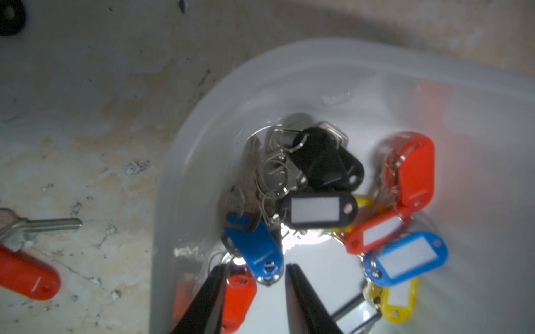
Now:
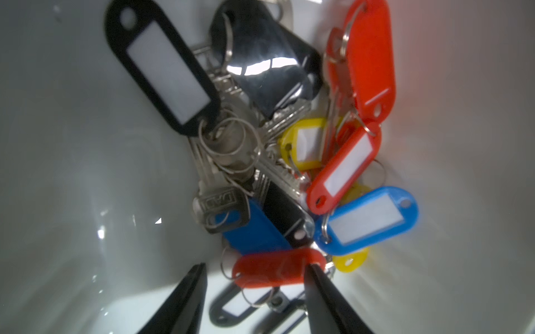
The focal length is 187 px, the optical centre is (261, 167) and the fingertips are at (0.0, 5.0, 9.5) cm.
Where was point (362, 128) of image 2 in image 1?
[396, 210]
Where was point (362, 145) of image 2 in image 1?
[395, 221]
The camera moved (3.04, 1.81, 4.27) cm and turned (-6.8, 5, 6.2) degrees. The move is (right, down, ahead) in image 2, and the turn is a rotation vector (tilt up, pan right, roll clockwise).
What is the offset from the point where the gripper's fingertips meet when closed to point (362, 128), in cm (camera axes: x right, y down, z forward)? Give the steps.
Same point in image 1: (396, 210)
Lens distortion: small, but non-square pixels can throw off triangulation
Depth ≈ 8.2 cm
Right of the camera = (x - centre x) * depth / focal length = (362 - 261) * 8.2 / 187 = 4.4 cm
Down from the camera = (y - centre y) * depth / focal length = (128 - 167) * 8.2 / 187 = -1.7 cm
Offset = (right, down, depth) - fingertips = (4.4, -1.7, 8.2) - (0.0, 5.0, 9.5) = (4.4, -6.7, -1.3) cm
Would closing now pinch that exact spot? no
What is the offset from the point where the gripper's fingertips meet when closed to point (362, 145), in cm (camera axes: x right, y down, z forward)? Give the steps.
Same point in image 1: (395, 221)
Lens distortion: small, but non-square pixels can throw off triangulation
Depth ≈ 8.4 cm
Right of the camera = (x - centre x) * depth / focal length = (362 - 261) * 8.4 / 187 = 4.5 cm
Down from the camera = (y - centre y) * depth / focal length = (145 - 167) * 8.4 / 187 = -1.0 cm
Offset = (right, down, depth) - fingertips = (4.5, -1.0, 8.4) - (0.0, 5.0, 9.5) = (4.5, -6.0, -1.1) cm
Would closing now pinch that exact spot? no
